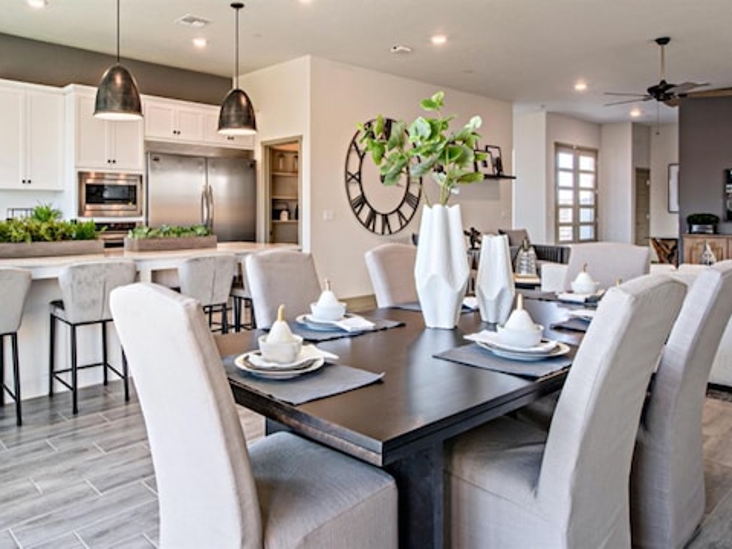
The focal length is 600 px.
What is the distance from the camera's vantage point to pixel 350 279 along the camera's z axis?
734 cm

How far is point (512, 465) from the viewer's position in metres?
1.66

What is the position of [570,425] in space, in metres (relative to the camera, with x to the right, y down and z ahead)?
(0.47, 0.35, 1.43)

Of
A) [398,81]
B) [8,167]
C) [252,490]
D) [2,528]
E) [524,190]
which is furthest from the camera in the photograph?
[524,190]

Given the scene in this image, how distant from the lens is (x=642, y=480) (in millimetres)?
2068

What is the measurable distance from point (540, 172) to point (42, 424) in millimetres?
9478

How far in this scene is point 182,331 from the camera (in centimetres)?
121

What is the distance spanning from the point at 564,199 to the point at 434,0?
7.23 m

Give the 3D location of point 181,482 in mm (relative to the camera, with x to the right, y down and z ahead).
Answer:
(-451, 507, 1439)

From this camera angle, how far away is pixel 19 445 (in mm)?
2996

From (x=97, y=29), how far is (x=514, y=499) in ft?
19.0

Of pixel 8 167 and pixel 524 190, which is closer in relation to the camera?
pixel 8 167

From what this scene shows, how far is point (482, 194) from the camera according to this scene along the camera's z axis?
31.0 ft

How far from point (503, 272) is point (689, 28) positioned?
17.0ft

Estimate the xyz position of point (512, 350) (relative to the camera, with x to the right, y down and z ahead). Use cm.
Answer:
(44, 23, 187)

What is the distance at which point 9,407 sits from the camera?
3.54 metres

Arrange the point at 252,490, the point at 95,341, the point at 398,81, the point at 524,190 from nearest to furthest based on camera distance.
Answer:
the point at 252,490 → the point at 95,341 → the point at 398,81 → the point at 524,190

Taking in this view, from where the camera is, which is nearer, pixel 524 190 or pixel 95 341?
pixel 95 341

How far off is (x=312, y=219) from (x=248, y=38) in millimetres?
2027

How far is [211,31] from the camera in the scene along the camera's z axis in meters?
5.72

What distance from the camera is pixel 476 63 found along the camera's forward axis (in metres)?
7.19

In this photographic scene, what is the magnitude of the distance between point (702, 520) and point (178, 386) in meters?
2.16
